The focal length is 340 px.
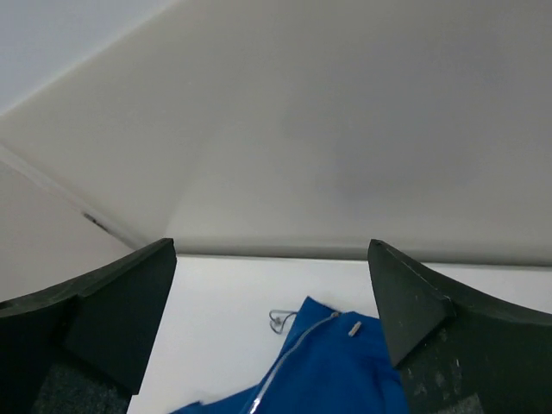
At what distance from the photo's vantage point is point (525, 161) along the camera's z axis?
367 millimetres

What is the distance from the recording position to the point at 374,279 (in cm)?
14.1

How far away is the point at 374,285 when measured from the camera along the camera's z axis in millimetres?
141

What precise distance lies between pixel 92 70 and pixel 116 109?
6.4 cm

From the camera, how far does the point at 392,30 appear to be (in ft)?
0.95

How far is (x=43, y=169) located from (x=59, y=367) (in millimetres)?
796

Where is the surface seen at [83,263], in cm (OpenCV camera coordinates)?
(-48.4, 14.2, 81.0)

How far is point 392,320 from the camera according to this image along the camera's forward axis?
0.386 feet

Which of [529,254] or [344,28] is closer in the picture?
[344,28]

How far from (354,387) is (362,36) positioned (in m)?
0.47

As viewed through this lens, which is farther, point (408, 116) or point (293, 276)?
point (293, 276)

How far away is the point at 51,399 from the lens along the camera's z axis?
74 mm

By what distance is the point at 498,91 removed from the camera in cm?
30.9

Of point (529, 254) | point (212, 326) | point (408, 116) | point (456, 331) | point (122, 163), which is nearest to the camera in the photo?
point (456, 331)

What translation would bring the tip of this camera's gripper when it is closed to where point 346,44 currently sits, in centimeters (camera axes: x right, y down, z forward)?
(6.3, -16.7, 16.1)

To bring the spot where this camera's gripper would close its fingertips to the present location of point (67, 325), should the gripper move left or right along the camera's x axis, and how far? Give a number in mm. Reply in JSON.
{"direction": "left", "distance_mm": 43}

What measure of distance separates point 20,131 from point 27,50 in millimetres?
230

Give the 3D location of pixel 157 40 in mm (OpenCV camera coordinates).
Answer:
(-137, -178, 365)

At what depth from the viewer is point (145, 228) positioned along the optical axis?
84.0 centimetres

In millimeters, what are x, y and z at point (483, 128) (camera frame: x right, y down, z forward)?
(206, -79, 346)

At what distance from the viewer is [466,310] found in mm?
73

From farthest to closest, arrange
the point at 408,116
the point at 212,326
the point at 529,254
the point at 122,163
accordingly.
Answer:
1. the point at 212,326
2. the point at 122,163
3. the point at 529,254
4. the point at 408,116

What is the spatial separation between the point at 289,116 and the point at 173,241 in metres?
0.58

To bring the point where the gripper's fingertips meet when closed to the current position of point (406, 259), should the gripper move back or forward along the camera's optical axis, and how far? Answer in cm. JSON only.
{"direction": "back", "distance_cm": 3.0}

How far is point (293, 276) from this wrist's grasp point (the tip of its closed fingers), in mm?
563

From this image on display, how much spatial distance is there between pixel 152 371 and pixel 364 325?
0.46 m
